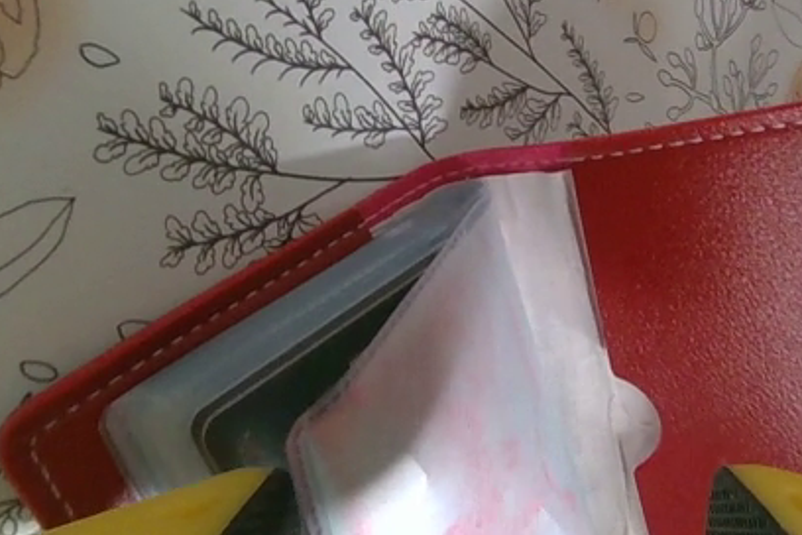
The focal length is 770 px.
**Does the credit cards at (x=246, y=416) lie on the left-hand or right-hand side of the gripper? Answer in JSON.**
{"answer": "left"}

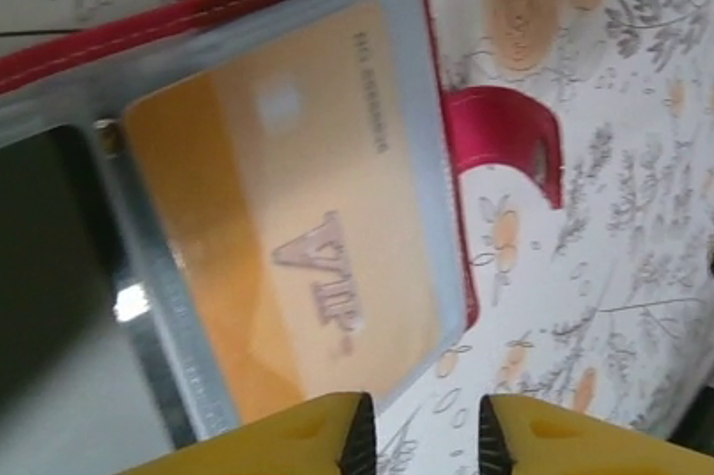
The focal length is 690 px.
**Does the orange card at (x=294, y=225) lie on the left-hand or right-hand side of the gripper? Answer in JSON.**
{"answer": "left"}

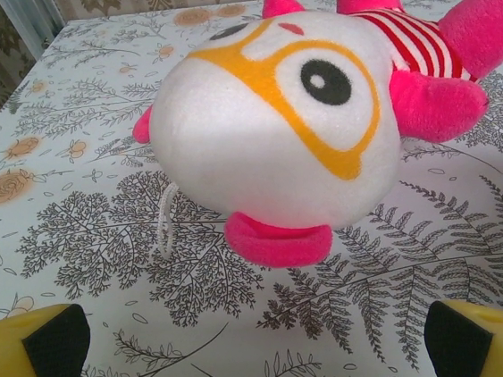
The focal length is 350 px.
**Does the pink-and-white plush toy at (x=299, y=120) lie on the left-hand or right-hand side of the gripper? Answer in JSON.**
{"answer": "right"}

